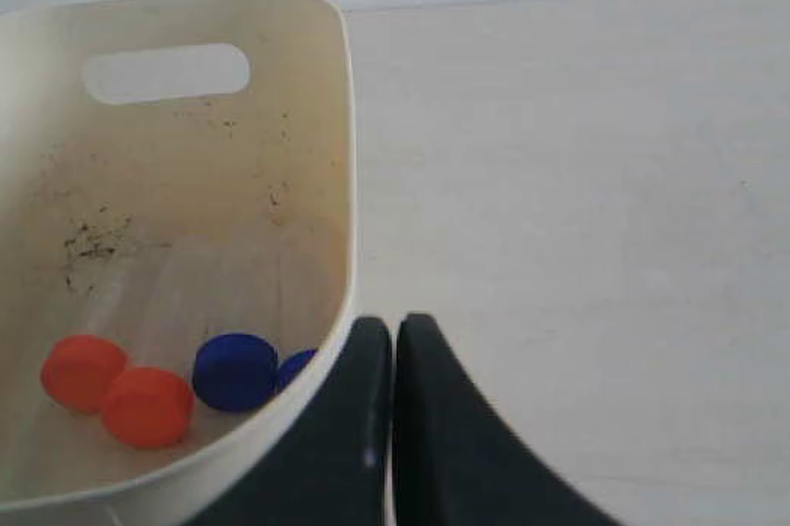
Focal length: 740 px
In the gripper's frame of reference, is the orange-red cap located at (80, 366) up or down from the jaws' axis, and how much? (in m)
down: 0.110 meters
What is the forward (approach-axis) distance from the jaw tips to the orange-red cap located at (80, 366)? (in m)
approx. 0.159 meters
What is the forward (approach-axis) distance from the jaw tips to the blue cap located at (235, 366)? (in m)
approx. 0.152 meters
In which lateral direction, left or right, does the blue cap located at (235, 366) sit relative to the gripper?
left
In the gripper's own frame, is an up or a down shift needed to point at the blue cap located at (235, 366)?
down
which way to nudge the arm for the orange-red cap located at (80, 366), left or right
left
